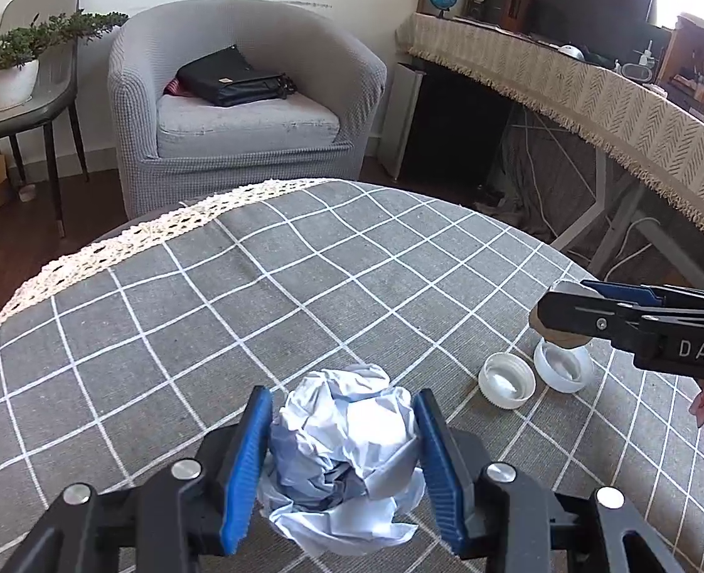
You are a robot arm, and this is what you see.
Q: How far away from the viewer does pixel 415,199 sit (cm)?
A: ~32.7 cm
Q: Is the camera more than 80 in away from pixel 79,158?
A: No
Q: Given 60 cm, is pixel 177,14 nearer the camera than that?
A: No
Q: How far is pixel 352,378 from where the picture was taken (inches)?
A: ~4.6 in
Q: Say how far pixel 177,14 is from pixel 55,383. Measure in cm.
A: ~130.4 cm
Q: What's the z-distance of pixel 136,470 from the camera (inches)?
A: ~4.9 in
